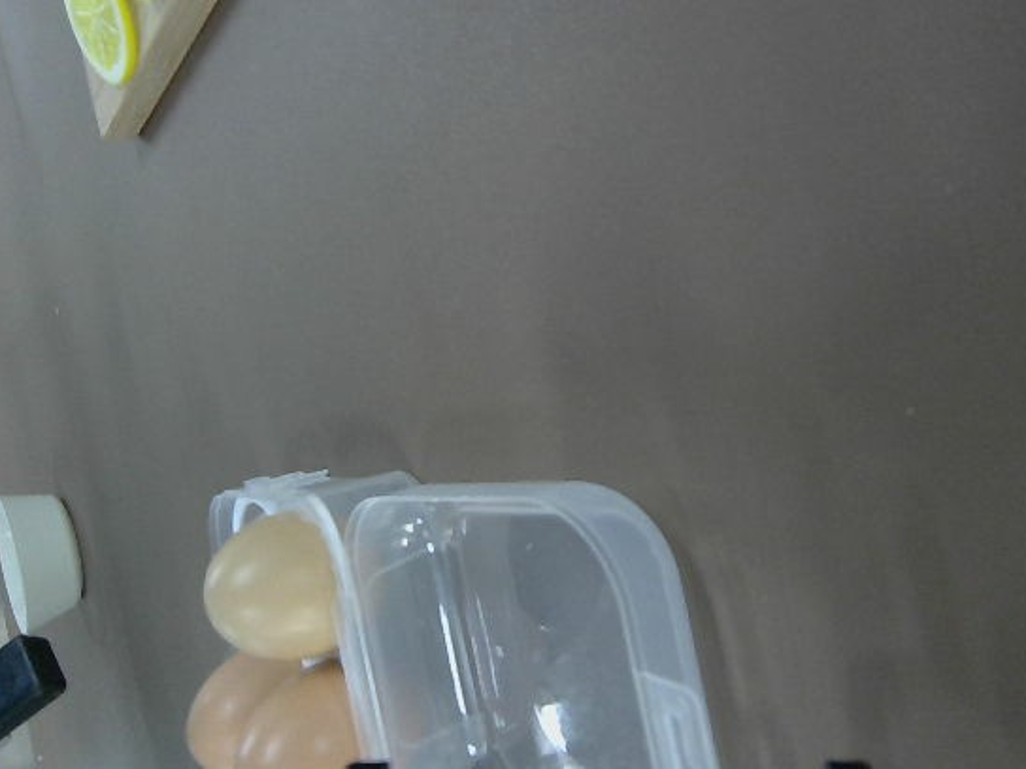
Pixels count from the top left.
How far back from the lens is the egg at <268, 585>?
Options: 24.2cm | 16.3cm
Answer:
24.2cm
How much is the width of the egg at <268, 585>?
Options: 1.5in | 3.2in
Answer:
1.5in
